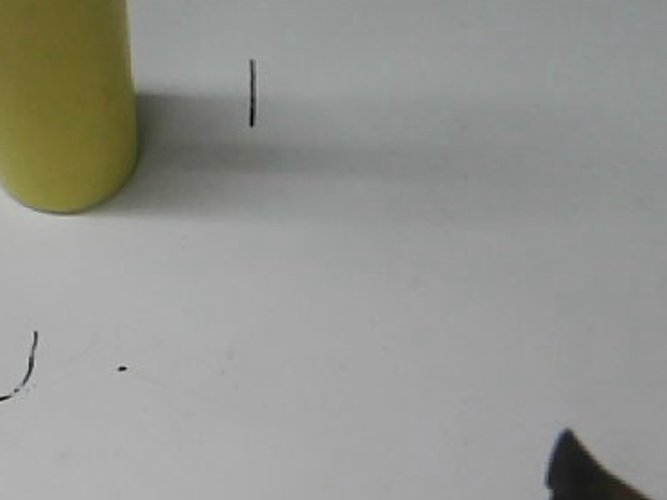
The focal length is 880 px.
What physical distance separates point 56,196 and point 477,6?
229 mm

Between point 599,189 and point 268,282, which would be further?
point 599,189

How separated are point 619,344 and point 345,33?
7.43 inches

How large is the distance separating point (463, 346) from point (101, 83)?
0.171m

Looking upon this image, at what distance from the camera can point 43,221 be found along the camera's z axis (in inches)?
13.96

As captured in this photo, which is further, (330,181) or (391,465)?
(330,181)

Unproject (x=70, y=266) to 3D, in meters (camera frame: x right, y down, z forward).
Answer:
(-0.105, 0.006, 0.346)

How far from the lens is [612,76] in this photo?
440 mm

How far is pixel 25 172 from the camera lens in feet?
1.094

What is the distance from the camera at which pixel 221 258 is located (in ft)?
1.178

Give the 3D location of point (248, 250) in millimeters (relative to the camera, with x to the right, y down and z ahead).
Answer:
(-35, 0, 363)

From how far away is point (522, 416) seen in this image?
0.344 meters

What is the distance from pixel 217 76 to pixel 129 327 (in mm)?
132

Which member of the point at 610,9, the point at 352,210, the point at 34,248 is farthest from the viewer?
the point at 610,9

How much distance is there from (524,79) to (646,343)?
0.137 m

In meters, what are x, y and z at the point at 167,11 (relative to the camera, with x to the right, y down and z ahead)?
(-0.079, -0.113, 0.421)

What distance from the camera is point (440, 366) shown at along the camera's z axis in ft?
1.145

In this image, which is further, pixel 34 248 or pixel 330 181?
pixel 330 181

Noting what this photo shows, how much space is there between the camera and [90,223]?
35.8cm

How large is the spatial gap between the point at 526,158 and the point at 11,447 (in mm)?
251

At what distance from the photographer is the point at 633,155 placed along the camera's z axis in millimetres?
417

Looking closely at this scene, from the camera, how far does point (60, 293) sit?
340 mm

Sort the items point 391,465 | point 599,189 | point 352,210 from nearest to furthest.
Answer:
1. point 391,465
2. point 352,210
3. point 599,189
